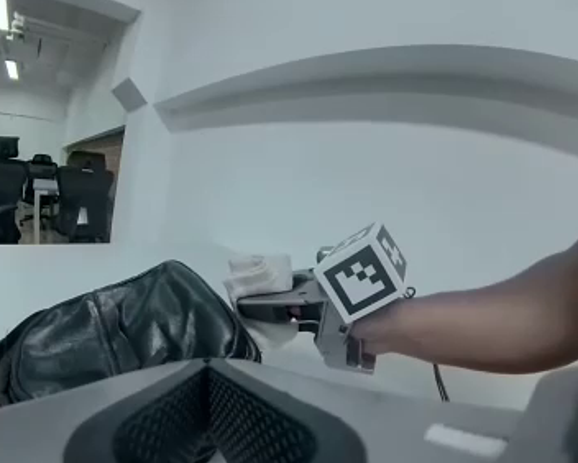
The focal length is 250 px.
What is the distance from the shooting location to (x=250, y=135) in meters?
1.073

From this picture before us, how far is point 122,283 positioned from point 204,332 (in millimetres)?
203

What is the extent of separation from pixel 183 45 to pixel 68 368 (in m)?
1.597

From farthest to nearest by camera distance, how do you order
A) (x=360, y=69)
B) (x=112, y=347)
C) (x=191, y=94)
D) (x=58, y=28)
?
(x=58, y=28), (x=191, y=94), (x=360, y=69), (x=112, y=347)

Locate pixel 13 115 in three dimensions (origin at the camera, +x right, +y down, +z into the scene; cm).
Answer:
(-551.9, -269.8, 286.1)

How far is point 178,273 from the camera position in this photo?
1.123 feet

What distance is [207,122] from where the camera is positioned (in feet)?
4.071

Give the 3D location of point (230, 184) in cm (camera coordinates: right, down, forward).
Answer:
(-26.5, -22.3, 113.6)

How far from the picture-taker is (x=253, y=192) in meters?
1.061

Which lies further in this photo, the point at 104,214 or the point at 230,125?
the point at 104,214

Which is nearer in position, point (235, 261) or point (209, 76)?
point (235, 261)

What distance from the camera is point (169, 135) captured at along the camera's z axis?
1452 mm

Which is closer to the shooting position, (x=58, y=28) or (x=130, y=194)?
(x=130, y=194)

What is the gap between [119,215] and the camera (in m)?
1.508

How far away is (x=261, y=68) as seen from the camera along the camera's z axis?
2.707 feet

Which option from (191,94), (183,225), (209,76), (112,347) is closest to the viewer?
(112,347)

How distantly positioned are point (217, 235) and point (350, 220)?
645 mm

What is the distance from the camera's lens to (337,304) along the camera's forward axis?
247 millimetres

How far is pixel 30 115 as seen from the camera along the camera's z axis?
10.341 feet

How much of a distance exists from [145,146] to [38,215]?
1.780 metres

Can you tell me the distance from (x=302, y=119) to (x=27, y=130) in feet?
20.291

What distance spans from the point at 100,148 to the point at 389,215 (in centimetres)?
321.7

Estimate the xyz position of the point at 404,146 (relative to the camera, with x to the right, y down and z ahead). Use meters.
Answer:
(0.353, -0.247, 0.745)
